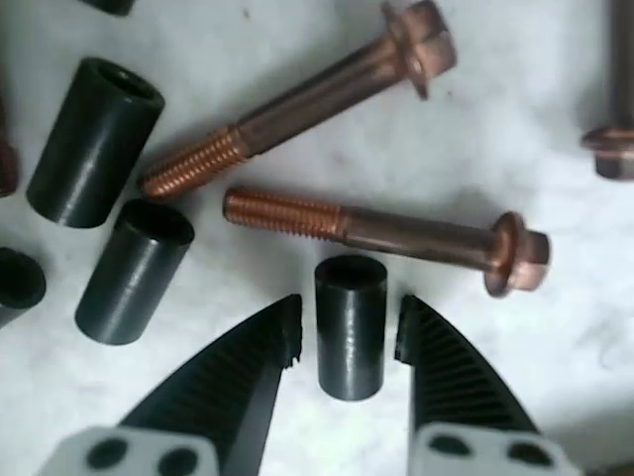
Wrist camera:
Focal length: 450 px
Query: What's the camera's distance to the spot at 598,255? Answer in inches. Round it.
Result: 4 in.
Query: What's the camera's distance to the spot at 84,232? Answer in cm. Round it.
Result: 11 cm.
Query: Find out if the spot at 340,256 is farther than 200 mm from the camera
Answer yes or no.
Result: No.
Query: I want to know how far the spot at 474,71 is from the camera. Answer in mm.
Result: 86 mm.
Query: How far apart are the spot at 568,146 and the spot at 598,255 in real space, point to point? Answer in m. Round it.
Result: 0.03 m.
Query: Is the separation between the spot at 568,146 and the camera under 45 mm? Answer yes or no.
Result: No.
